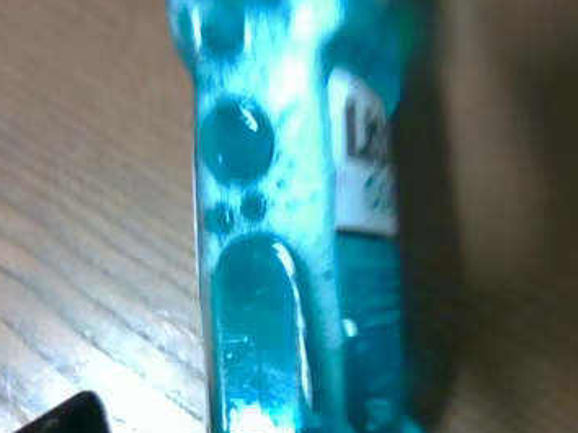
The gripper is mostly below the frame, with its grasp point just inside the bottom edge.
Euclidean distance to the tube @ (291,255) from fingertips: 3.6 cm
